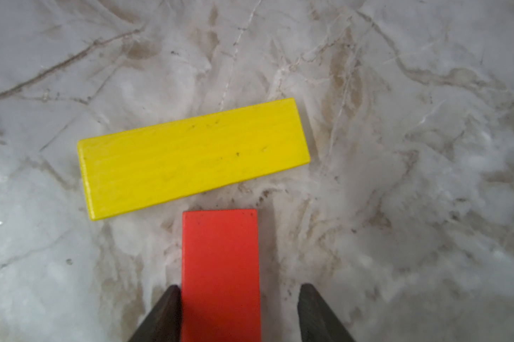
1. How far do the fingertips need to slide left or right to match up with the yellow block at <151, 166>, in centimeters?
3.5 centimeters left
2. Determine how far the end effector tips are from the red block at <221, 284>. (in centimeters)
1.5 centimeters
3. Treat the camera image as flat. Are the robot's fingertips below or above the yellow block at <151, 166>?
below
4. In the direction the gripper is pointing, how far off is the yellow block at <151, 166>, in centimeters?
1.7 centimeters
